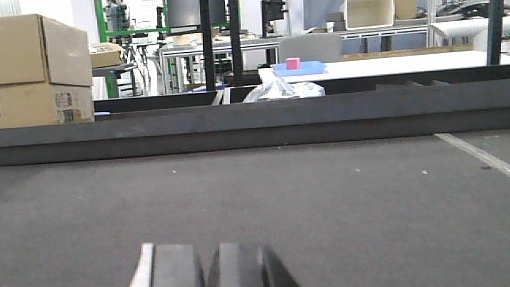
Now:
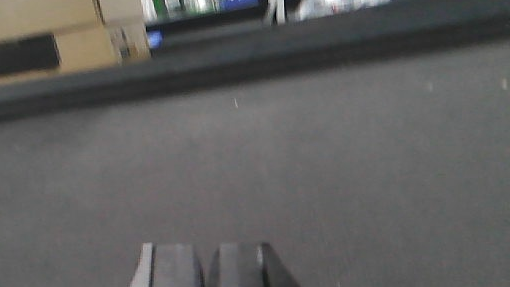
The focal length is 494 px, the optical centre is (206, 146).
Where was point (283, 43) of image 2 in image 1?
[225, 120]
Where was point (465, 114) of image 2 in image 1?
[388, 195]
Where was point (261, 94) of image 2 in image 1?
[200, 165]
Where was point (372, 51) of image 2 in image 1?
[307, 137]
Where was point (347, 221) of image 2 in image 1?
hidden
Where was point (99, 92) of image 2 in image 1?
[35, 151]
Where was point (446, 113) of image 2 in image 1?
[371, 193]
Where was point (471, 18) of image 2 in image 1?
[396, 116]
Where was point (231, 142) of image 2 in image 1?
[165, 205]
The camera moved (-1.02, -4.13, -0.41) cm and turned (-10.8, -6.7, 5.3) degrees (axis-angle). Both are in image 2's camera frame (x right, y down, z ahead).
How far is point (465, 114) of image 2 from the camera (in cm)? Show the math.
In image 1: (388, 195)
Lens distortion: small
Corrected for the turn = (388, 195) rotated by (10.8, 6.7, -5.3) degrees = (457, 81)
Shift in y = 81 - 114 = -33 px
Pixels from centre = 81 - 146 = -65 px
Depth = (focal length * move down - pixels from centre * move ahead) / shift = (494 * (-4.13) - (-65) * (-0.41)) / (-33) = (-2040.22 - 26.65) / (-33) = -2066.87 / (-33) = 62.6 cm
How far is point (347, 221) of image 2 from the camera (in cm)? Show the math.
In image 1: hidden, so can't triangulate
Depth ~ 48.6 cm
